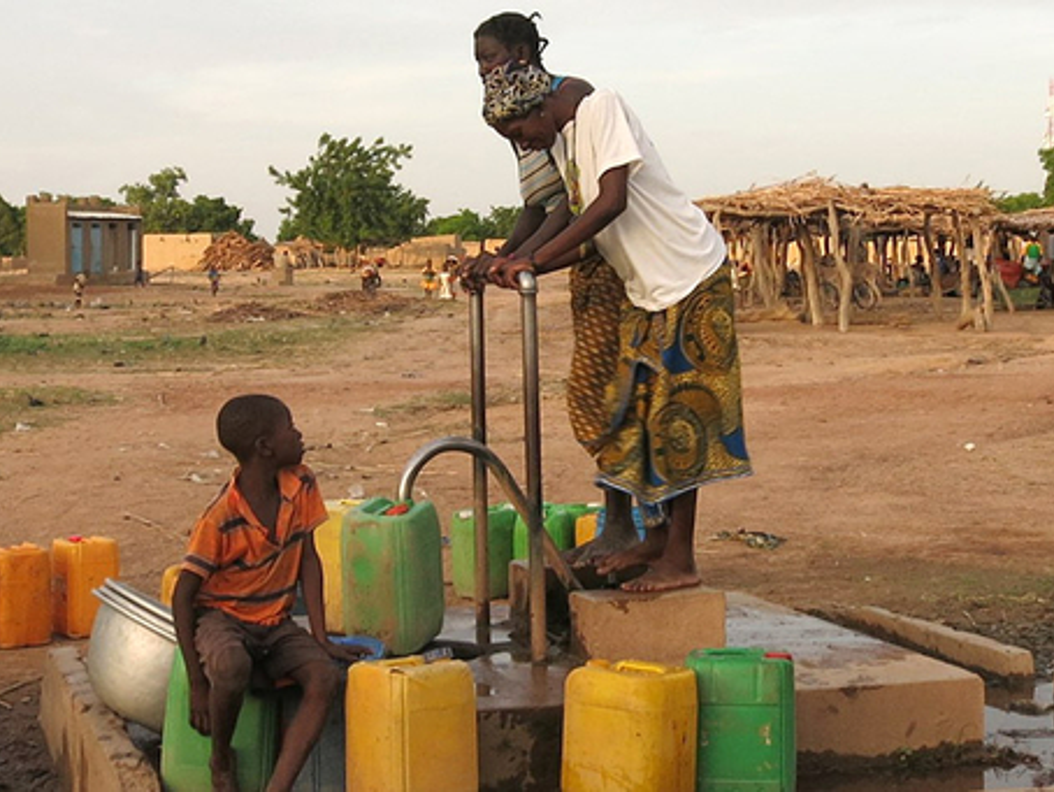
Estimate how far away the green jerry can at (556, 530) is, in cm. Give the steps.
Edges: (513, 531), (575, 531)
True size ≈ 21.1 cm
Apparent size = 575 − 513 = 62 px
Focal length ≈ 1630 px
Depth = focal length × true size ÷ apparent size = 1630 × 21.1 ÷ 62 = 554.7 cm
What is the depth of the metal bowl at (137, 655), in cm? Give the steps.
Edges: (139, 590), (123, 719)
True size ≈ 31.4 cm
Apparent size = √((139 − 123)² + (719 − 590)²) = 130 px
Depth = focal length × true size ÷ apparent size = 1630 × 31.4 ÷ 130 = 393.7 cm
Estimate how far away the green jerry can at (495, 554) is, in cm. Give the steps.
Edges: (494, 504), (494, 599)
True size ≈ 32.6 cm
Apparent size = 599 − 504 = 95 px
Depth = focal length × true size ÷ apparent size = 1630 × 32.6 ÷ 95 = 559.3 cm
